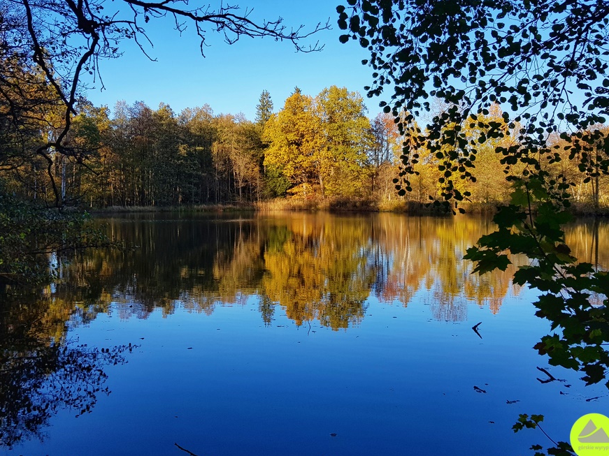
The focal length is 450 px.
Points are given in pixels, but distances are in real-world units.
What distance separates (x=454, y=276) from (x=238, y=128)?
49023 mm

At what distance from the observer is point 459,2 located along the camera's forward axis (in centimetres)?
312

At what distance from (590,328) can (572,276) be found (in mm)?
316

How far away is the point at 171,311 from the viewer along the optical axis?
30.5 ft

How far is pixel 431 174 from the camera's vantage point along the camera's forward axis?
37916 mm

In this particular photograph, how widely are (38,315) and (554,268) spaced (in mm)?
8875

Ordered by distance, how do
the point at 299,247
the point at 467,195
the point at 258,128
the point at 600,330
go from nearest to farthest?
the point at 600,330
the point at 467,195
the point at 299,247
the point at 258,128

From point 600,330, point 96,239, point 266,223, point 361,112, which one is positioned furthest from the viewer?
point 361,112

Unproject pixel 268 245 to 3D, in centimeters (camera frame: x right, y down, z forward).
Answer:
(-162, 78, 2013)

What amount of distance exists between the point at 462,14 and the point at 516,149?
4.25 ft

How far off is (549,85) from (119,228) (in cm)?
2711

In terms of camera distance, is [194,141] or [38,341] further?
[194,141]

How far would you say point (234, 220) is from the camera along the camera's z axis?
36.0m

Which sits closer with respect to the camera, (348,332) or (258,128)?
(348,332)

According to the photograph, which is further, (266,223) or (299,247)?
(266,223)

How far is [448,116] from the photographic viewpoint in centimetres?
363

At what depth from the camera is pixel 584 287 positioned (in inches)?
95.0

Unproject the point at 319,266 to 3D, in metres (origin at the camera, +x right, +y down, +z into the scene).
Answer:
(0.48, 1.26, 14.70)

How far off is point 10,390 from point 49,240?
3.06 metres

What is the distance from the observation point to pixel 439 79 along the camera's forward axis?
356 centimetres

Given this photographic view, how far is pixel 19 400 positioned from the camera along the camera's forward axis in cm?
506

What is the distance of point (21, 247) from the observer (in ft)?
24.4

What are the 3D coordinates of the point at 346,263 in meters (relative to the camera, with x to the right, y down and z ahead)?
(1.42, 1.21, 15.22)
